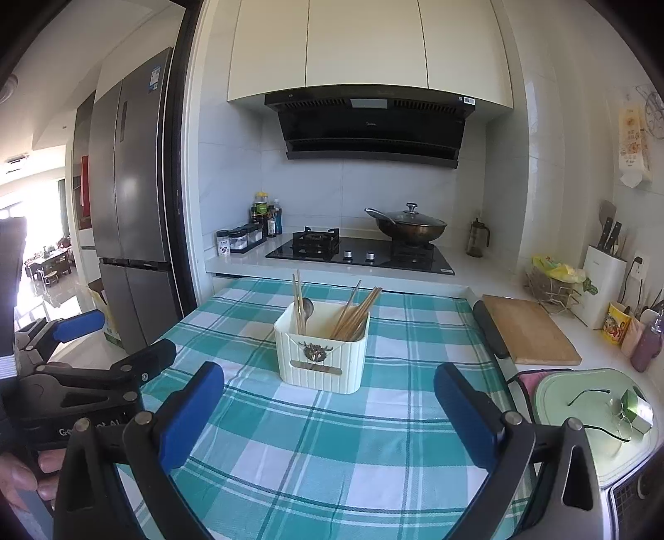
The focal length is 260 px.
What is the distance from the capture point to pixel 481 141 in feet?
3.314

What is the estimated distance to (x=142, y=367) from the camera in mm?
109

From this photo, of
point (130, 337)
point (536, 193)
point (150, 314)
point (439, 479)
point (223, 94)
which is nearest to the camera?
point (439, 479)

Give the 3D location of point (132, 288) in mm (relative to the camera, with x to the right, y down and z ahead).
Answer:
(-1077, 8, 1110)

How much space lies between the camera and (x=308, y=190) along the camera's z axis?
1.339 meters

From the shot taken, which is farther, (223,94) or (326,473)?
(223,94)

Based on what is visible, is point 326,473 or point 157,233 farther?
point 157,233

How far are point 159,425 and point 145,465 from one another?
20 millimetres

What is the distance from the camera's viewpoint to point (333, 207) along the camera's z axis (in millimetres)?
1348

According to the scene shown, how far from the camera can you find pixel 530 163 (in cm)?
62.1

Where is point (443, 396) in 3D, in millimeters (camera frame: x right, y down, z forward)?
(58, 54, 109)

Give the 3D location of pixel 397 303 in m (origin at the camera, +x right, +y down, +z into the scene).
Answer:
(0.218, 0.049, 0.783)

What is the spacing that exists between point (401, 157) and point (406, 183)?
163 millimetres

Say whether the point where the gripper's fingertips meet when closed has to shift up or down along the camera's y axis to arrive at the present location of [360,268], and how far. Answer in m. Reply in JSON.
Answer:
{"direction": "up", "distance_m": 0.105}

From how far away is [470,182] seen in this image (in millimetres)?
1116

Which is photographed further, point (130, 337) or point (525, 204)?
point (130, 337)

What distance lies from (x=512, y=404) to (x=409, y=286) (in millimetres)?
525

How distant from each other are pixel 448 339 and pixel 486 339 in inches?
4.27

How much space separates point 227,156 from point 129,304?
100.7 cm

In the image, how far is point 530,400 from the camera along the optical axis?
30.6 cm

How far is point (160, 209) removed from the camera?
0.868m

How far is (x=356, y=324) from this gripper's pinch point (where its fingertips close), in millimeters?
363

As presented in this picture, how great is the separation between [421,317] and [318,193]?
93.0 cm

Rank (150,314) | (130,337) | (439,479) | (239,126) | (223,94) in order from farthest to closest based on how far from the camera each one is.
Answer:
(130,337)
(150,314)
(239,126)
(223,94)
(439,479)

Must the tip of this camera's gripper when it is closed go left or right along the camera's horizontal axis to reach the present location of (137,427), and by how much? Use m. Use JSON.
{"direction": "left", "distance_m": 0.068}

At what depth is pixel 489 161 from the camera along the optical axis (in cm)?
99.5

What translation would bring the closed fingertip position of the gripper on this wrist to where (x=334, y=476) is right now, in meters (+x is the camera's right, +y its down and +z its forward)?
(0.009, 0.232, 0.163)
